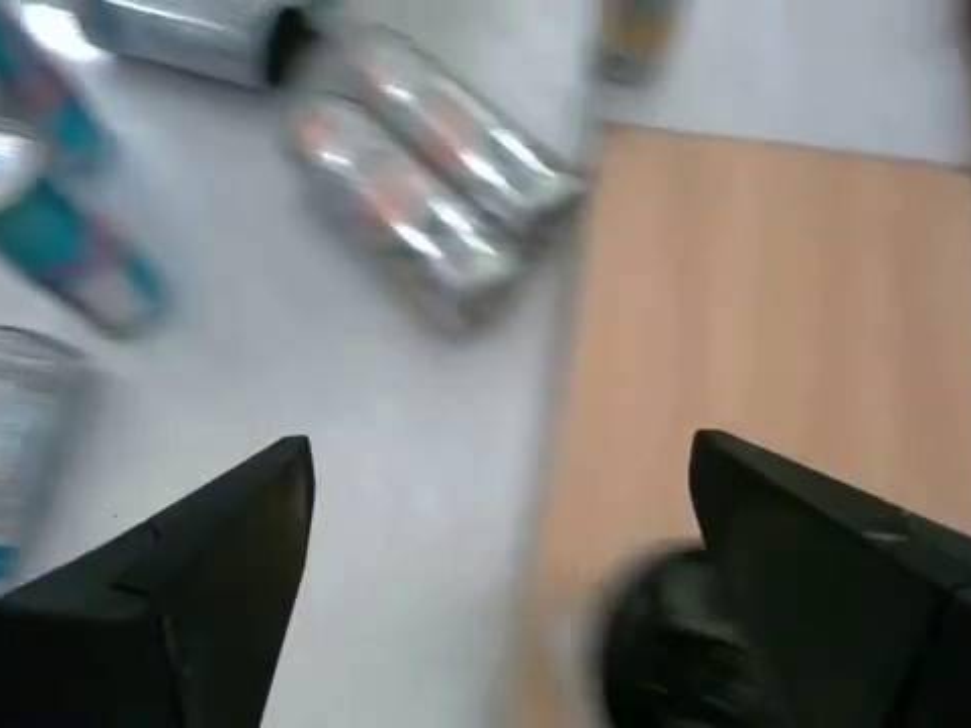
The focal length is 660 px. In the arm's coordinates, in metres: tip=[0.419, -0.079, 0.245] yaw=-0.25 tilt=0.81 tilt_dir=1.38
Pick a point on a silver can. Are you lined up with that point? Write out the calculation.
Silver can: at (478, 150)
Spot straight below the gripper: (489, 610)
Error right in the picture ≈ 0.000 m
Error up in the picture ≈ 0.229 m
Picture right, in the arm's axes = (cos(yaw), sin(yaw)) = (cos(-0.25), sin(-0.25)) = (0.969, -0.247)
Picture up, in the arm's axes = (-sin(yaw), cos(yaw)) = (0.247, 0.969)
Move = error right × picture right + error up × picture up = 0.000 × (0.969, -0.247) + 0.229 × (0.247, 0.969) = (0.057, 0.222) m
Target = tip + move = (0.419, -0.079) + (0.057, 0.222) = (0.476, 0.143) m
Distance to move = √(0.057² + 0.222²) = 0.229 m
Lined up (within 0.02 m)? 0.229 ≥ 0.02, so no
